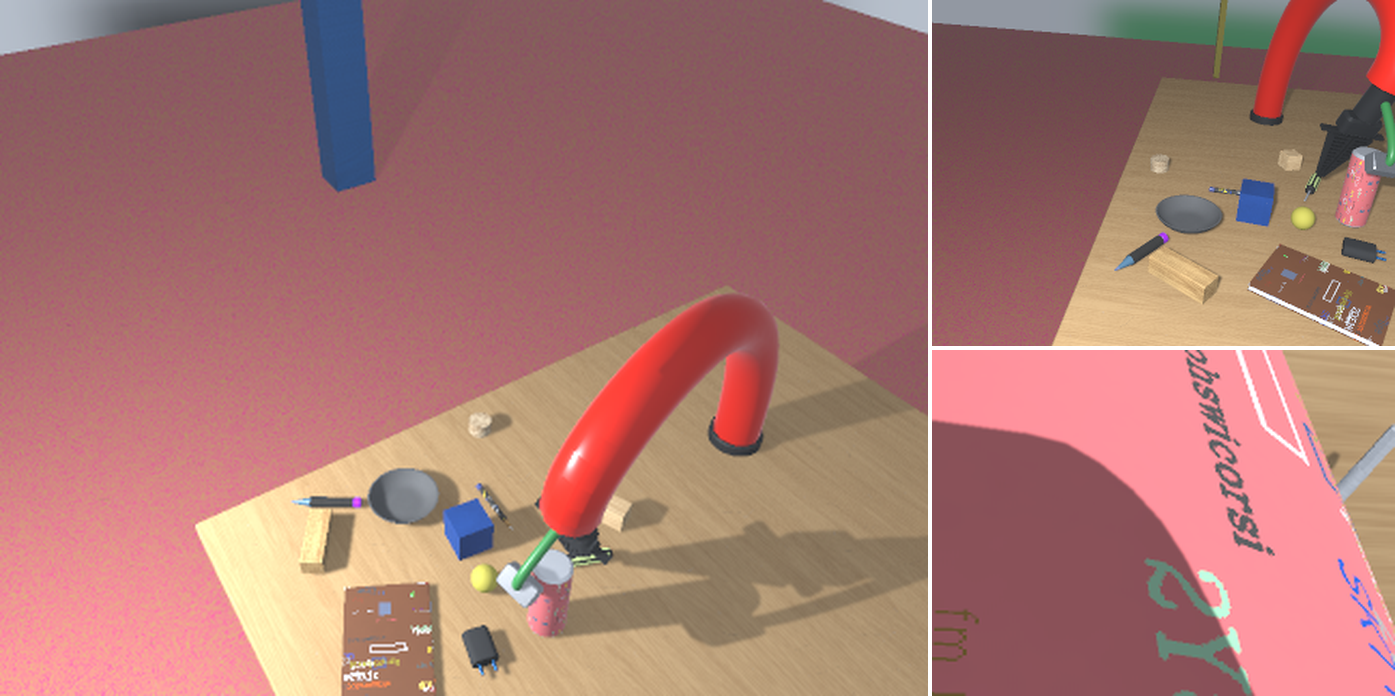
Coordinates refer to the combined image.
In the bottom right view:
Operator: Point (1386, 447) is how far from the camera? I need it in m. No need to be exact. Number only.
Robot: 0.16
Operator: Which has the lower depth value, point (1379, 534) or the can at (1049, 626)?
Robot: can at (1049, 626)
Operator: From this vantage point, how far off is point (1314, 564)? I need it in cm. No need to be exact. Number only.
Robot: 4
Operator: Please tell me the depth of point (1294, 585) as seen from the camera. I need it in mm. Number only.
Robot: 32
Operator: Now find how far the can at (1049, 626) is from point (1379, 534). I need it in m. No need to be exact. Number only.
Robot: 0.17
